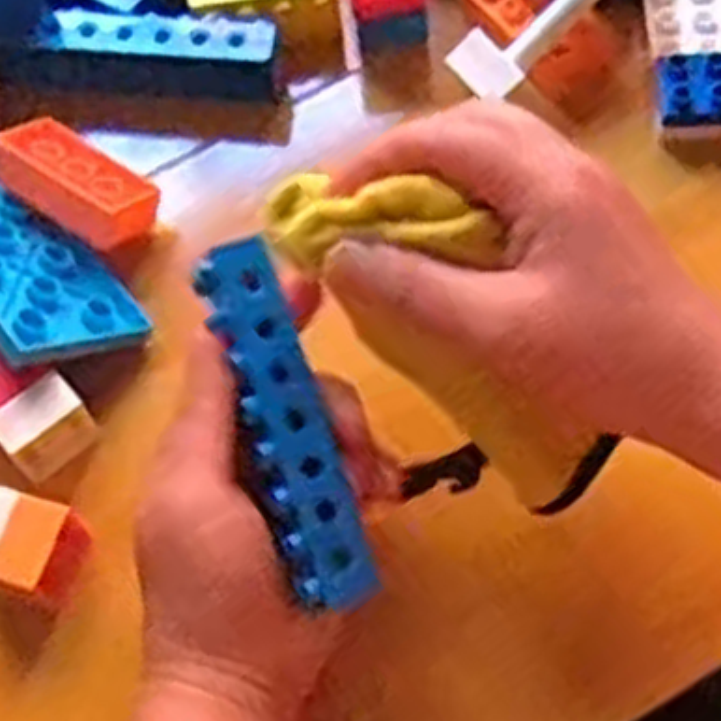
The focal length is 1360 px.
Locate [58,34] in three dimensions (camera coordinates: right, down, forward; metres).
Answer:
(-0.128, -0.138, 0.590)

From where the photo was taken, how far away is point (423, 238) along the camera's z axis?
41.4 cm

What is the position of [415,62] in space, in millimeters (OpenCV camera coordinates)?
(25, -133, 611)

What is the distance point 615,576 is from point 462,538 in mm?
60

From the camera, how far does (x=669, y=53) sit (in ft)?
1.930

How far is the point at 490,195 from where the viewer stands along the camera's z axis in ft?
1.351

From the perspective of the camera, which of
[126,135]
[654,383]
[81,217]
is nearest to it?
[654,383]

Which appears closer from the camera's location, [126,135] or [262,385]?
[262,385]

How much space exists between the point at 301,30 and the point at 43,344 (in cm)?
18.6

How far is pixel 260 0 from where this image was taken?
0.592 m

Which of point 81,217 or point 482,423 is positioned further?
point 81,217

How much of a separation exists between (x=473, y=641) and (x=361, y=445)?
0.080 meters

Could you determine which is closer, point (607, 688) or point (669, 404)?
point (669, 404)

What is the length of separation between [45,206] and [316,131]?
0.136m

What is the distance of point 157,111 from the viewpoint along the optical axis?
2.046ft

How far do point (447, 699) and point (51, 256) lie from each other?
0.239 metres

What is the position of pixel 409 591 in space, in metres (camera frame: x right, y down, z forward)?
(0.018, 0.082, 0.479)

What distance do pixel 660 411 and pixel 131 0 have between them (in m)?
0.310

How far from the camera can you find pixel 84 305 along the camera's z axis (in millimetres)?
546

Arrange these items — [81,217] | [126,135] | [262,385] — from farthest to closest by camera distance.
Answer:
[126,135], [81,217], [262,385]

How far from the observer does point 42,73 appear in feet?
2.001

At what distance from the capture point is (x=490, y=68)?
0.559 m

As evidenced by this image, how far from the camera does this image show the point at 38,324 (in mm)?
529
